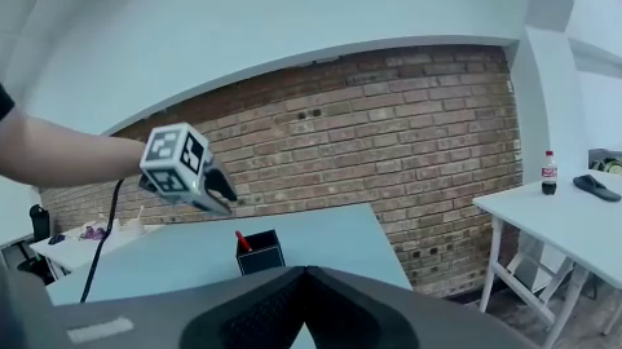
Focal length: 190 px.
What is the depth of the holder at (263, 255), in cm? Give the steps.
Actual size: about 8.2 cm
Edges: (235, 257), (279, 246)
Size in the image = sqrt((279 - 235)^2 + (257 - 246)^2) = 45 px
Depth = focal length * actual size / size in the image = 190 * 8.2 / 45 = 34.6 cm
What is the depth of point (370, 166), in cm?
80.8
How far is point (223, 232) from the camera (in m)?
0.775
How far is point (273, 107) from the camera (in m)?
0.837
